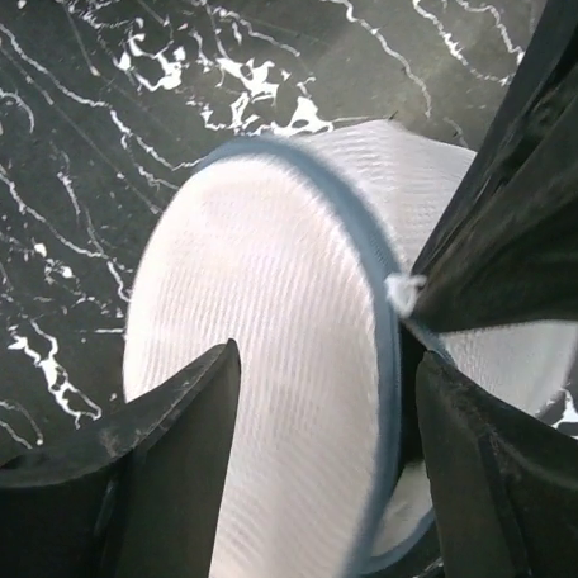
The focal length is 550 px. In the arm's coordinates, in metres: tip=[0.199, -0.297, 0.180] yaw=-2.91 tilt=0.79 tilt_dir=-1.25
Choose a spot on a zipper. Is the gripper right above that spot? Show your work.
Zipper: pixel (391, 397)
Spot straight below the gripper: (325, 356)
Gap right in the picture ≈ 0.018 m
Gap up in the picture ≈ -0.006 m
Picture right, in the arm's axes = (cos(yaw), sin(yaw)) = (cos(-2.91), sin(-2.91)) = (-0.973, -0.230)
Picture up, in the arm's axes = (-sin(yaw), cos(yaw)) = (0.230, -0.973)
Move = gap right · picture right + gap up · picture up = 0.018 · (-0.973, -0.230) + (-0.006) · (0.230, -0.973) = (-0.019, 0.002) m
New position = tip + move = (0.199, -0.297) + (-0.019, 0.002) = (0.180, -0.295) m
Distance to move = √((-0.019)² + 0.002²) = 0.019 m
Lined up (within 0.02 m)? 0.019 < 0.02, so yes
